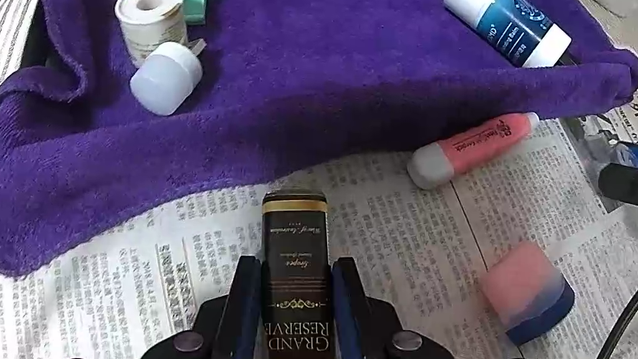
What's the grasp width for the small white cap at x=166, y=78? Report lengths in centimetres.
2.8 cm
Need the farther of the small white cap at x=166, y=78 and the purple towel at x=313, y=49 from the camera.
the purple towel
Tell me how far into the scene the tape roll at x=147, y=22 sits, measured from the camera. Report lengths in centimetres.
13.5 cm
